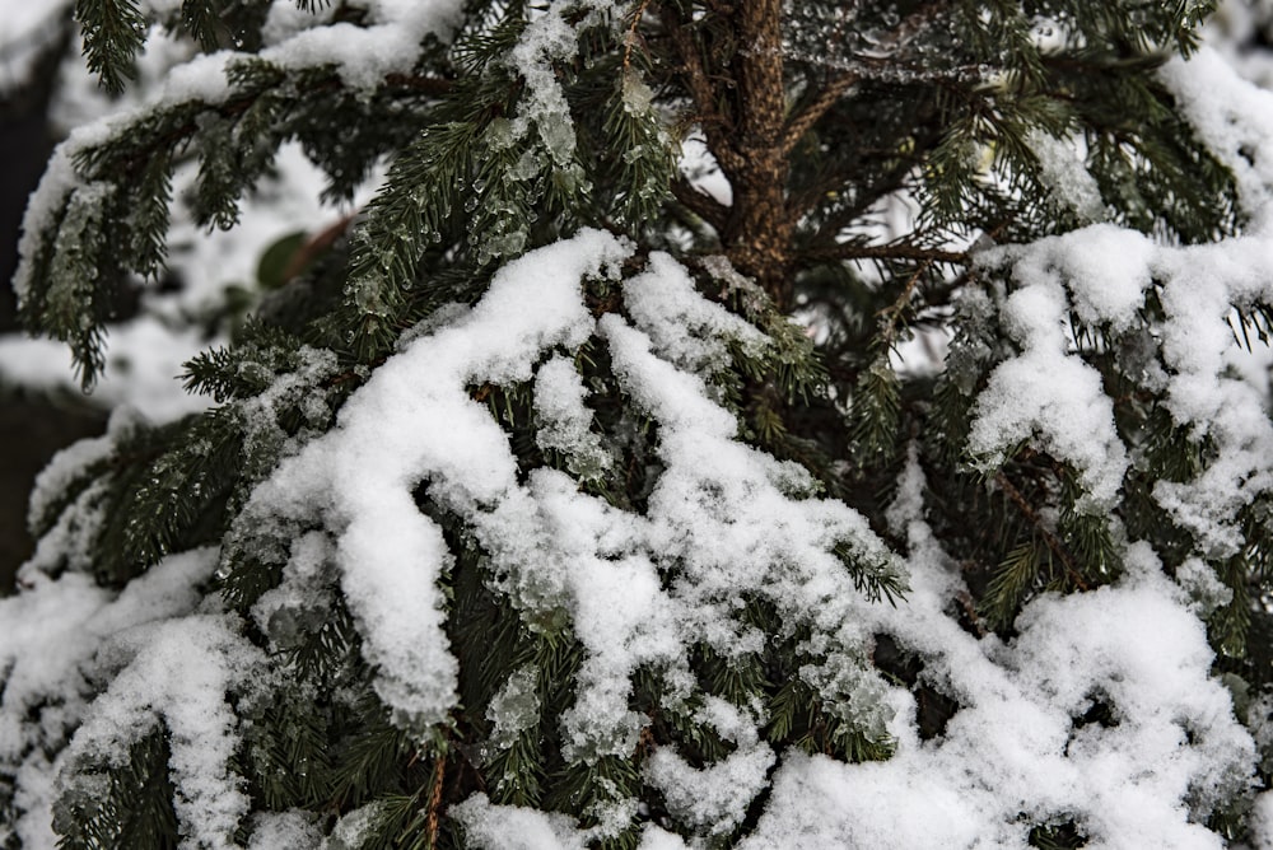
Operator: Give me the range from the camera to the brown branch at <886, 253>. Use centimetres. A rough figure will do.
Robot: It's 68cm away.
